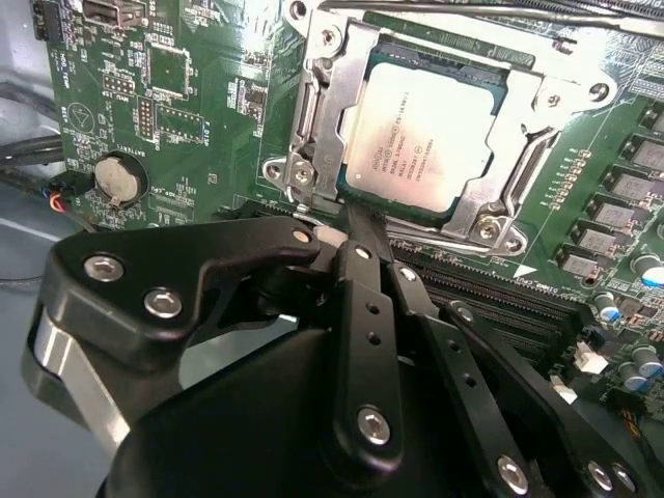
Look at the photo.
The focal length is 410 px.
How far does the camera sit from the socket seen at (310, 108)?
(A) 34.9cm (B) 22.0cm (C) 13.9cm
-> (C)
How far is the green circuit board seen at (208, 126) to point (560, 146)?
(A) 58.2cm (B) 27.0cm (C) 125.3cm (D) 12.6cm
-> (D)
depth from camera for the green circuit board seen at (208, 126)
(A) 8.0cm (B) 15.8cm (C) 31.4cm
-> (B)
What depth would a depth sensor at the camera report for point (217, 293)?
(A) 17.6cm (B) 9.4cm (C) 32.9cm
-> (B)
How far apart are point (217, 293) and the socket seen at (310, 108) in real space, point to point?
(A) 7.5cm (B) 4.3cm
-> (A)
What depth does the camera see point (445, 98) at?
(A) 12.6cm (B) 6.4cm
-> (A)
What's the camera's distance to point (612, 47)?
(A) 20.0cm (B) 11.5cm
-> (B)
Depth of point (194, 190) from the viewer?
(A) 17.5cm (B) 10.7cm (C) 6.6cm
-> (A)
